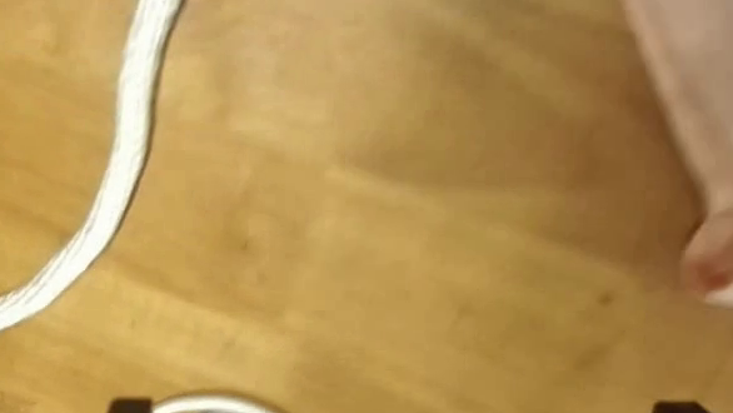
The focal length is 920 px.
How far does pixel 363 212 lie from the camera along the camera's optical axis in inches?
14.50

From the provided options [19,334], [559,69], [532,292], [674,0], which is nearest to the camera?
[674,0]

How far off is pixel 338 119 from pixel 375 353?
3.93 inches

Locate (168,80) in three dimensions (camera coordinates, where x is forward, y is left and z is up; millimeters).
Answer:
(360, 78, 49)

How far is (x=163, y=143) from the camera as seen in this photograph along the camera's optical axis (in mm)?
368

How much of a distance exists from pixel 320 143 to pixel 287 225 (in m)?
0.037

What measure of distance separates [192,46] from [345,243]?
98 millimetres

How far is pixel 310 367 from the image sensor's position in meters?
0.391

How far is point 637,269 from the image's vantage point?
0.364m

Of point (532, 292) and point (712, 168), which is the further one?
point (532, 292)

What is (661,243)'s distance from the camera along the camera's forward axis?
1.183ft

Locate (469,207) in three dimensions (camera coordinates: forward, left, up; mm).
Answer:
(363, -38, -1)

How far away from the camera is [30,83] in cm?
36.6

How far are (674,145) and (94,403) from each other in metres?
0.266

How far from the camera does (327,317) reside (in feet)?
1.257

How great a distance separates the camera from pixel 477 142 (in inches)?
13.98

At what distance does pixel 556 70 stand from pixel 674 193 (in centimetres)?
6.3

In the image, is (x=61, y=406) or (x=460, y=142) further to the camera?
(x=61, y=406)

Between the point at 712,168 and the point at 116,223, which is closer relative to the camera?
the point at 712,168

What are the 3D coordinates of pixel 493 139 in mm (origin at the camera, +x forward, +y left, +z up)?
(354, -45, 24)

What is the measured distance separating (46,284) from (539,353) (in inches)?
8.21

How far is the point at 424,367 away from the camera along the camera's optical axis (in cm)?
38.6

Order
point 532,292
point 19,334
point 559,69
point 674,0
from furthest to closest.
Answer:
point 19,334 > point 532,292 > point 559,69 > point 674,0
